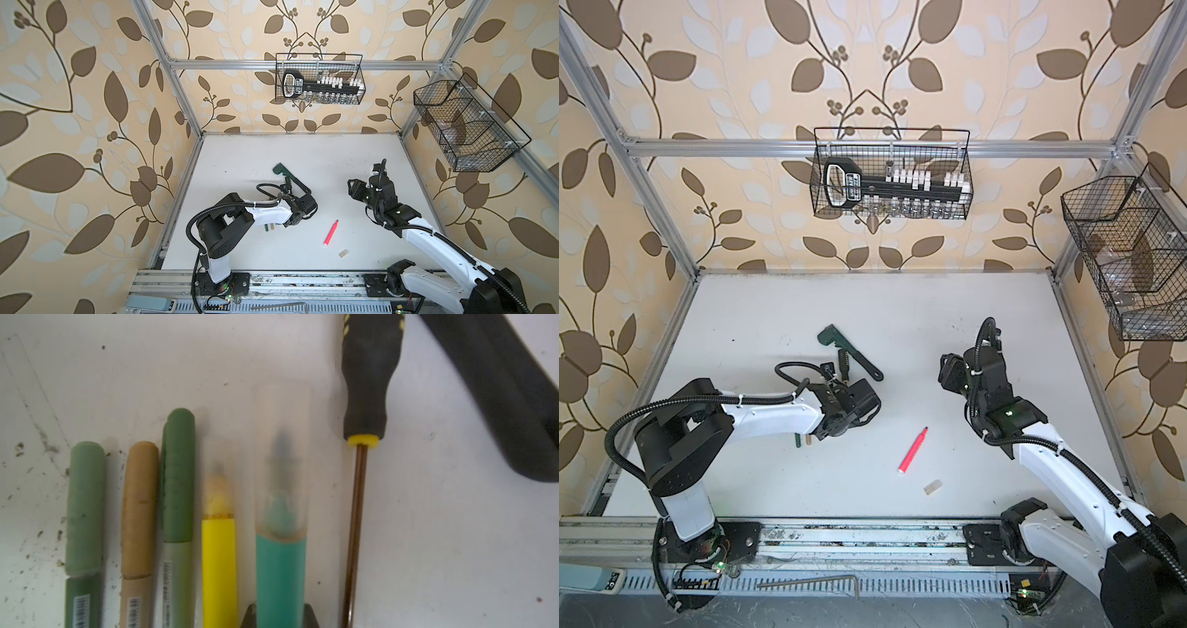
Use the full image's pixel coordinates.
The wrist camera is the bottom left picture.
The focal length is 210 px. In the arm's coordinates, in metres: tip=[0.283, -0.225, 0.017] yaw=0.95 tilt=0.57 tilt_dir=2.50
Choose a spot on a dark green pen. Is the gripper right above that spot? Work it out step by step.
Dark green pen: at (83, 586)
Spot straight below the gripper: (278, 619)
Offset right in the picture ≈ -0.090 m
Offset up in the picture ≈ 0.013 m
Picture right, in the arm's axes = (cos(yaw), sin(yaw)) = (cos(0.95), sin(0.95)) = (0.582, 0.813)
Picture up, in the arm's axes = (-sin(yaw), cos(yaw)) = (-0.813, 0.582)
Move = offset right × picture right + offset up × picture up = -0.090 × (0.582, 0.813) + 0.013 × (-0.813, 0.582) = (-0.063, -0.066) m
Target = tip + move = (0.283, -0.225) + (-0.063, -0.066) = (0.220, -0.291) m
Length of the move = √((-0.063)² + (-0.066)²) = 0.091 m
Lined up (within 0.02 m)? 0.091 ≥ 0.02, so no
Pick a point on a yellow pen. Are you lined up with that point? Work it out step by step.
Yellow pen: at (218, 570)
Spot straight below the gripper: (278, 619)
Offset right in the picture ≈ -0.026 m
Offset up in the picture ≈ 0.021 m
Picture right, in the arm's axes = (cos(yaw), sin(yaw)) = (cos(0.95), sin(0.95)) = (0.582, 0.813)
Picture up, in the arm's axes = (-sin(yaw), cos(yaw)) = (-0.813, 0.582)
Move = offset right × picture right + offset up × picture up = -0.026 × (0.582, 0.813) + 0.021 × (-0.813, 0.582) = (-0.032, -0.009) m
Target = tip + move = (0.283, -0.225) + (-0.032, -0.009) = (0.251, -0.234) m
Length of the move = √((-0.032)² + (-0.009)²) = 0.033 m
Lined up (within 0.02 m)? 0.033 ≥ 0.02, so no
